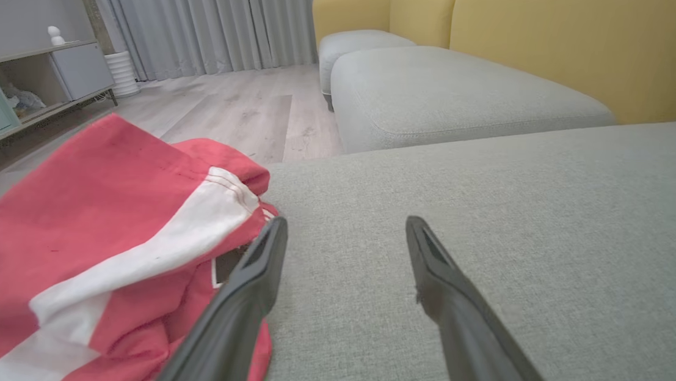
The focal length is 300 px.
Which has the larger depth value, the spot at x=203, y=78 or the garment at x=96, y=259? Answer in a sentence. Out of the spot at x=203, y=78 and the garment at x=96, y=259, the one further from the camera is the spot at x=203, y=78.
How far away does the spot at x=662, y=265 sit from the point where this was shot? Answer in a sentence. The spot at x=662, y=265 has a depth from the camera of 20.1 cm.
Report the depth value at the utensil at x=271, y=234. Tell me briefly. I can't tell, because I don't see any utensil.
How far is the spot at x=234, y=176 from me, looking through this camera? Answer in a sentence. Measured from the camera, the spot at x=234, y=176 is 21.2 cm away.
